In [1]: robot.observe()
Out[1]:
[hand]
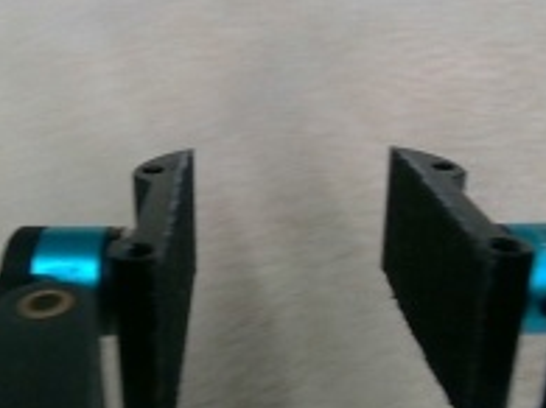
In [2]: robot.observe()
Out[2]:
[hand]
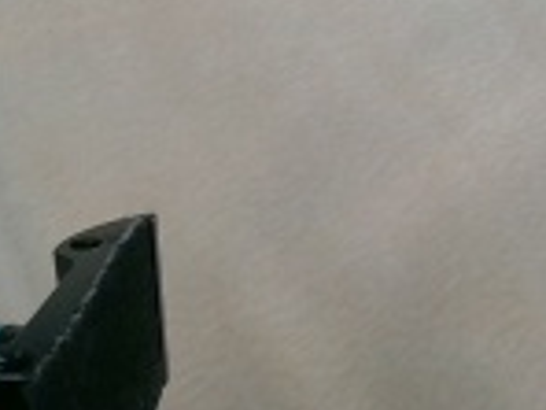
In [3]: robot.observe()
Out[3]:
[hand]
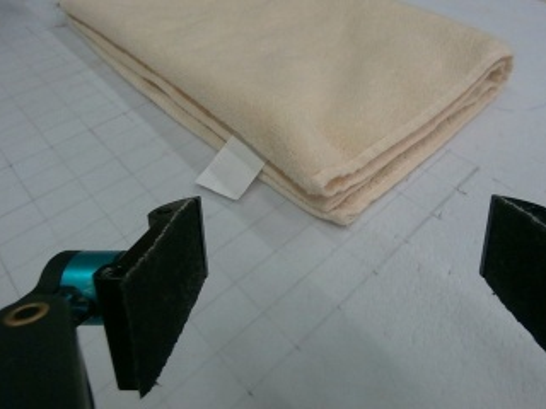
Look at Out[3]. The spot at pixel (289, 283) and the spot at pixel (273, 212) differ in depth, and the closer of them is the spot at pixel (289, 283).
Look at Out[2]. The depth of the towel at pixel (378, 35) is 20 centimeters.
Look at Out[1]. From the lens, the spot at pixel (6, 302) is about 7 centimeters away.
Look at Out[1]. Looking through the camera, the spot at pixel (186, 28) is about 15 centimeters away.
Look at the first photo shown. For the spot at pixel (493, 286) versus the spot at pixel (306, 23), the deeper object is the spot at pixel (306, 23).
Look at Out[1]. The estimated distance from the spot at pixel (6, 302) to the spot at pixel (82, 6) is 11 centimeters.
